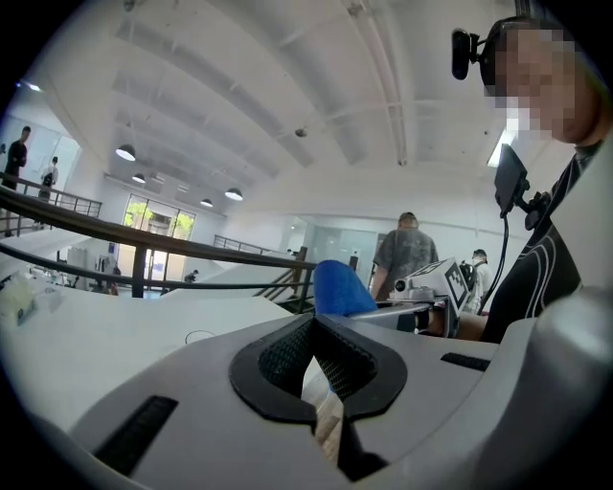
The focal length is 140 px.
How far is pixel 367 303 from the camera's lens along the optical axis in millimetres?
153

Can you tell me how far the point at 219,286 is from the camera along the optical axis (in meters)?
0.92

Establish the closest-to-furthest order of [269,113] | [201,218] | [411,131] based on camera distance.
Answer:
[411,131] → [269,113] → [201,218]

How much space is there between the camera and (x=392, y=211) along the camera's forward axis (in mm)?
2933

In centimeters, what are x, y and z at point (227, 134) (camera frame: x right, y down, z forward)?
(-246.9, -326.5, 327.6)

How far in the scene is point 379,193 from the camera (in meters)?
3.15

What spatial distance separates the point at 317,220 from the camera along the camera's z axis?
18.513 feet

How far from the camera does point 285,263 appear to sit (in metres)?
1.31

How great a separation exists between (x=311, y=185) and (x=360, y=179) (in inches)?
58.88

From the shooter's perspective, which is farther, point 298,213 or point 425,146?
point 298,213

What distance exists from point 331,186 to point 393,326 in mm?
4173

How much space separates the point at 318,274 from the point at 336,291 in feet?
0.09

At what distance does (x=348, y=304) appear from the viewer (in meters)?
0.14

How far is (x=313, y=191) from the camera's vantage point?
4170mm

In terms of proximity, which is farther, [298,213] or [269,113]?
[298,213]

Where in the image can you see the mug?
[200,337]

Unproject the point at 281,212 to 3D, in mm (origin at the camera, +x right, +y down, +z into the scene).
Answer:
(-1029, -1097, 4757)

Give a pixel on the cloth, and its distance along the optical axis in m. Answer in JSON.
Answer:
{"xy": [340, 287], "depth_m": 0.146}

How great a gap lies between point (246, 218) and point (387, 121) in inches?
232.29
